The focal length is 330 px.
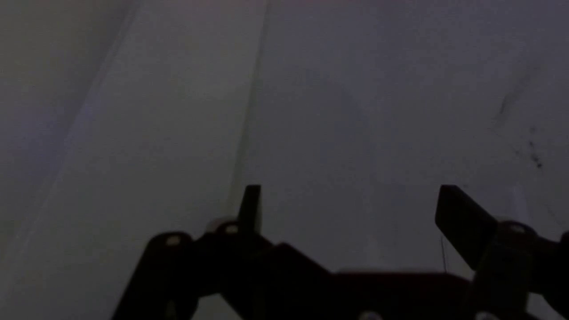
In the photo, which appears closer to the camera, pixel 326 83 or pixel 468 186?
pixel 468 186

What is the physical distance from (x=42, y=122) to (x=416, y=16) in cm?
32.4

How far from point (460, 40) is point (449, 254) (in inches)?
6.84

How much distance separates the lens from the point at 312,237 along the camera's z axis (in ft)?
0.67

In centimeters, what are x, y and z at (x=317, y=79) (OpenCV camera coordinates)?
(2.4, -6.4, 25.8)

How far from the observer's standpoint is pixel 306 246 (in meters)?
0.20

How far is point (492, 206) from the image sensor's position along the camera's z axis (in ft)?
0.63

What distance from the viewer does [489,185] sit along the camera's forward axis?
0.20 meters

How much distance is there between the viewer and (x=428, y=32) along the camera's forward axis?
285 millimetres

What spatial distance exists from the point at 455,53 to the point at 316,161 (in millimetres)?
147

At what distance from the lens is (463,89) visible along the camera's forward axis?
0.790 feet

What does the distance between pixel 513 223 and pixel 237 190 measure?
13.7 cm

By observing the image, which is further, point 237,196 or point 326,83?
point 326,83

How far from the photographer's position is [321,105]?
0.25m

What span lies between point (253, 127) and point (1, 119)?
193 millimetres

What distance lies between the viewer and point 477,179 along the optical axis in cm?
20.5

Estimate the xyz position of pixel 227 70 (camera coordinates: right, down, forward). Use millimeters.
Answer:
(-41, -63, 226)

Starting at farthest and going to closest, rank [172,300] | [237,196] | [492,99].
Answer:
1. [492,99]
2. [237,196]
3. [172,300]

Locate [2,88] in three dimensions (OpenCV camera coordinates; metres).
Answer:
(-0.224, -0.057, 0.257)

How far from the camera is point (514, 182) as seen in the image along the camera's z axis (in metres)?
0.19

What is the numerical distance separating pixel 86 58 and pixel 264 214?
0.22m

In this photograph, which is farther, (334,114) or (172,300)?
(334,114)

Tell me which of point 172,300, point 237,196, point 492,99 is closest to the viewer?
point 172,300
